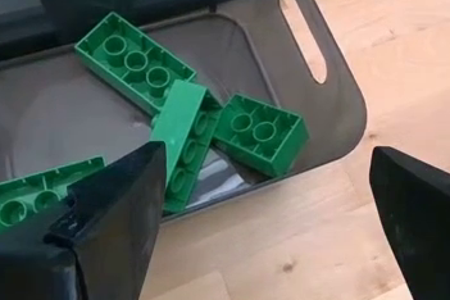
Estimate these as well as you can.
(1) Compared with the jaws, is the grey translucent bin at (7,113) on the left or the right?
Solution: left
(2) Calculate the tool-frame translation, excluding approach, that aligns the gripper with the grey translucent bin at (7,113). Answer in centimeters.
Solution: left: 14.4 / down: 3.6
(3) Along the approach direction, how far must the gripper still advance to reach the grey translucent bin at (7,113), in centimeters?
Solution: 12.8
